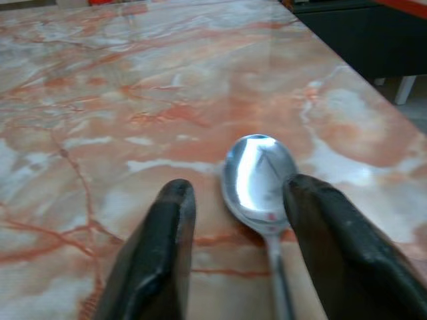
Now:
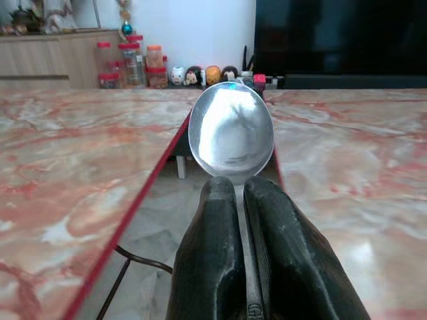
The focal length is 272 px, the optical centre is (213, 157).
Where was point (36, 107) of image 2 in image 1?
[56, 28]
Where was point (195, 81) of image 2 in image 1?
out of view
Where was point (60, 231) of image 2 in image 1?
[341, 162]
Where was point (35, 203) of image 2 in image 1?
[226, 129]
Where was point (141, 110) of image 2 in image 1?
[211, 12]
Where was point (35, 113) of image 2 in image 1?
[63, 32]
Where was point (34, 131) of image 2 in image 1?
[88, 49]
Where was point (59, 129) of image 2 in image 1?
[124, 43]
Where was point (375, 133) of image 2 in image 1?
out of view
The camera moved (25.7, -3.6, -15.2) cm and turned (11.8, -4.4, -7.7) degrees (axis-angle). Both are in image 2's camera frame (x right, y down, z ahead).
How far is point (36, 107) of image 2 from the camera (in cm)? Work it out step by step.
Same point in image 1: (56, 28)
Lens distortion: small
With the camera's turn undone = (56, 28) rotated by (-11.8, 4.4, 7.7) degrees = (106, 79)
Disparity in x = 106 - 36 = 70 px
Pixels from centre = 106 - 213 = -107 px
Depth = (focal length · move right - pixels from centre · move ahead) / disparity = (272 · 25.7 - (-107) · (-15.2)) / 70 = (6990.4 - 1626.4) / 70 = 5364 / 70 = 76.6 cm
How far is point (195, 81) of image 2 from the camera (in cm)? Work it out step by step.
Same point in image 1: out of view, so can't triangulate
Estimated depth ≈ 157.8 cm
